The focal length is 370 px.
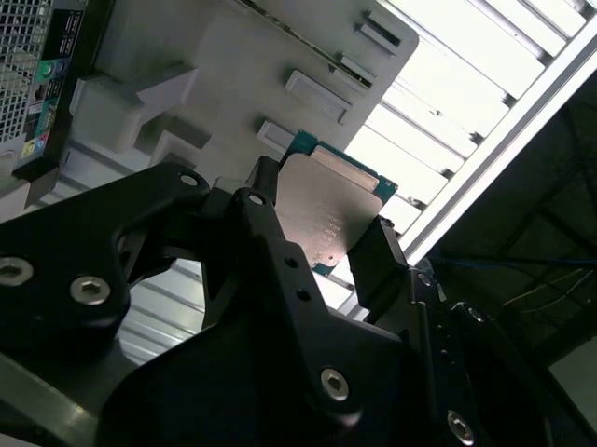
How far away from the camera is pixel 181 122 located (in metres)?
0.32

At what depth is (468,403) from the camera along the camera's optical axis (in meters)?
0.07

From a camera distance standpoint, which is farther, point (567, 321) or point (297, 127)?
point (567, 321)

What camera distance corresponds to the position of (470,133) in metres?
0.33

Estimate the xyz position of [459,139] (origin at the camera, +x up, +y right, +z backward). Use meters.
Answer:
(0.075, 0.147, -0.333)

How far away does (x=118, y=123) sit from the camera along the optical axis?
0.606 feet

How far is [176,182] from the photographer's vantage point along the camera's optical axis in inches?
3.97

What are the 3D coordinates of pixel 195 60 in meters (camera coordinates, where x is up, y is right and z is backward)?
(0.131, -0.083, -0.298)

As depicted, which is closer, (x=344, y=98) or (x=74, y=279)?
(x=74, y=279)

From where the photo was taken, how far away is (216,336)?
7.0cm

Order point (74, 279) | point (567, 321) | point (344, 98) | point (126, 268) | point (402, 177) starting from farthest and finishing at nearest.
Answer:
1. point (567, 321)
2. point (402, 177)
3. point (344, 98)
4. point (126, 268)
5. point (74, 279)

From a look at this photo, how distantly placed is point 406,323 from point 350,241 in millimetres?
58

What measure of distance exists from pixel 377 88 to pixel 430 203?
0.421 feet

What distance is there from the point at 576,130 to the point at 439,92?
1066 mm

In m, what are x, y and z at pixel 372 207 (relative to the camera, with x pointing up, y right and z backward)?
(0.006, 0.029, -0.144)

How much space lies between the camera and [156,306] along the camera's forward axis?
1.406ft

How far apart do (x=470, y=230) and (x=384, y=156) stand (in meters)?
1.05

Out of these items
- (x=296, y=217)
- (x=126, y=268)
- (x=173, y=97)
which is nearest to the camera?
(x=126, y=268)

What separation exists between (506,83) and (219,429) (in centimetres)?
35.0

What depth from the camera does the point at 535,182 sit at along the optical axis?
116.2 centimetres

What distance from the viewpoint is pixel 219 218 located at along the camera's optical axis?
0.10 meters

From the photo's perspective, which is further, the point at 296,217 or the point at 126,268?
the point at 296,217

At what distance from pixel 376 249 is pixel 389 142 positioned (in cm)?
21.9
